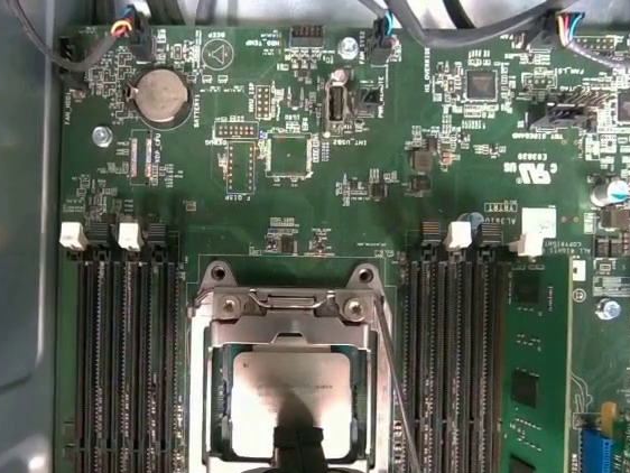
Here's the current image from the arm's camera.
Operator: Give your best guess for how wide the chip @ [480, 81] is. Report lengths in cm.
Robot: 1.1 centimeters
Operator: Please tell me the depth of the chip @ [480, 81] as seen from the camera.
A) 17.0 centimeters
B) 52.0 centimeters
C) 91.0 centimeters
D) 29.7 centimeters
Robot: A
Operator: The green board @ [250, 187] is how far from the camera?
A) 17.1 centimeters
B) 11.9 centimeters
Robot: A
